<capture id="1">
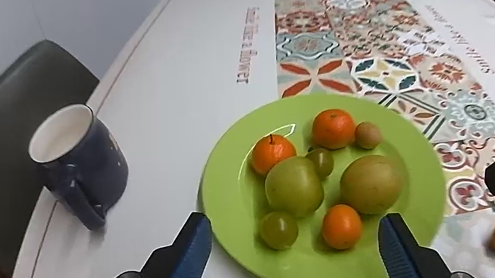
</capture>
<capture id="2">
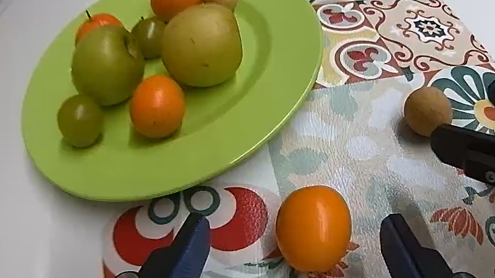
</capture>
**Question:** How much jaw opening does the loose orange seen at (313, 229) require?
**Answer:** 3.1 centimeters

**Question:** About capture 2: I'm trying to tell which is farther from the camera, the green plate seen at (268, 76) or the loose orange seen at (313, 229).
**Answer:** The green plate

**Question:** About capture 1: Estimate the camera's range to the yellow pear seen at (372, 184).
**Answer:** 23.4 centimeters

